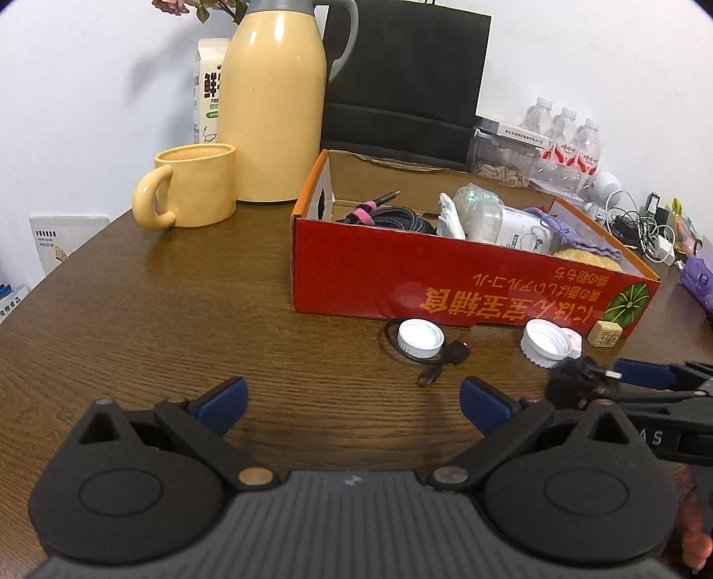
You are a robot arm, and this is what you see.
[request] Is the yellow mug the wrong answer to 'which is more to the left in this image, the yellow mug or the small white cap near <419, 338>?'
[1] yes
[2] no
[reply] 2
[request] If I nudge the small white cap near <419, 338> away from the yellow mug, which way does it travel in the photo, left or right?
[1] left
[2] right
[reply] 2
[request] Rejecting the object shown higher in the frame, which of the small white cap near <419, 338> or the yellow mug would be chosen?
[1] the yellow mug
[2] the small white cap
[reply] 2
